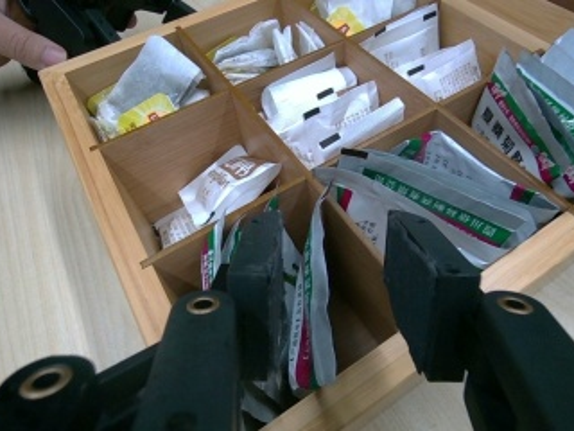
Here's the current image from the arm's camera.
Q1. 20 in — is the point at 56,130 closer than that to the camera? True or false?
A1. true

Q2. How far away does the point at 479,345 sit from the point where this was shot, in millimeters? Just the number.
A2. 67

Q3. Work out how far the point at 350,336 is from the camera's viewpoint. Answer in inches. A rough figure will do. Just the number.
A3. 7

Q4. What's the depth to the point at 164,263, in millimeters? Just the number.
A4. 144

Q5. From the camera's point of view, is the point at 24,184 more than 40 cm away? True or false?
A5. false

